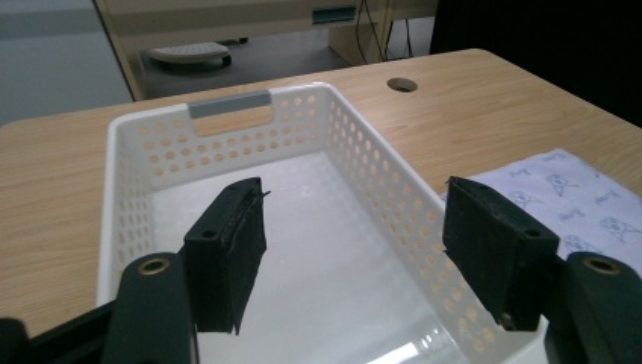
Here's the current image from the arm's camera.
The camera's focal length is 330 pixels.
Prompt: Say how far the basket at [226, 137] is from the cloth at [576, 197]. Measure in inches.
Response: 13.6

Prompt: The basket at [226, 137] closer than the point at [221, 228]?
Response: No.

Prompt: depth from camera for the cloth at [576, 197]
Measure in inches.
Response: 12.3

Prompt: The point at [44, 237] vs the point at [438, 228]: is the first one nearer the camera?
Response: No.

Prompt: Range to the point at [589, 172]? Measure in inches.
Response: 13.1

